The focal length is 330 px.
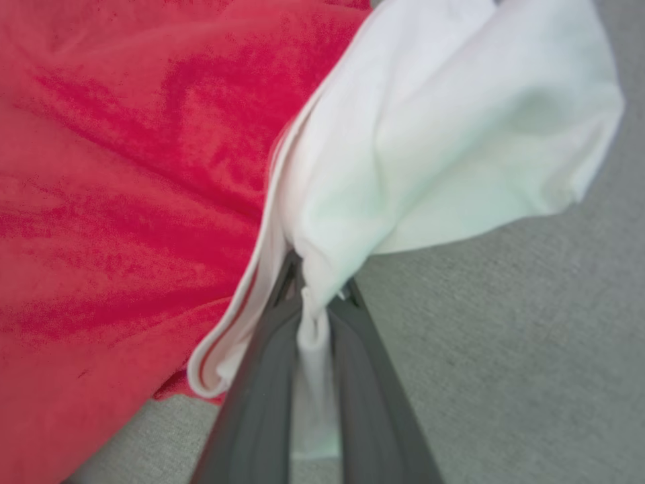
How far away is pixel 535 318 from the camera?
15.0cm

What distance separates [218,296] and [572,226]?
16.3cm

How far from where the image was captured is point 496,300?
14.9 cm

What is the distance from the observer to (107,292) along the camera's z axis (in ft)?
0.437

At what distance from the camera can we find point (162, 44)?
13.3 centimetres

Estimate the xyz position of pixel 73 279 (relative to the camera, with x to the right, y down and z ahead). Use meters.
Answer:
(-0.104, 0.016, 0.132)

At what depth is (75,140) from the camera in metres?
0.134

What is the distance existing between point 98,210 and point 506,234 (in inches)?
7.05

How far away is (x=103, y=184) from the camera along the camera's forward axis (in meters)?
0.134

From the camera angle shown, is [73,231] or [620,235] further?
[620,235]

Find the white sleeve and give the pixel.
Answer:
(439, 142)

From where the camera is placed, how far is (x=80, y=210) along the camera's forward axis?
0.135m

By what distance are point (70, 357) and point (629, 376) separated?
256 millimetres

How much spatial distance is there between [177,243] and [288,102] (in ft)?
0.251

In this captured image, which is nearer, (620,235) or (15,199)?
(15,199)

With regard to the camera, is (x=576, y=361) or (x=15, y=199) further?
(x=576, y=361)

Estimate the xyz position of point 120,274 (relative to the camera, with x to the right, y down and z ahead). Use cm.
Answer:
(-8.5, 1.4, 13.4)

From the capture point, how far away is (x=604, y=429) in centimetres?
15.5
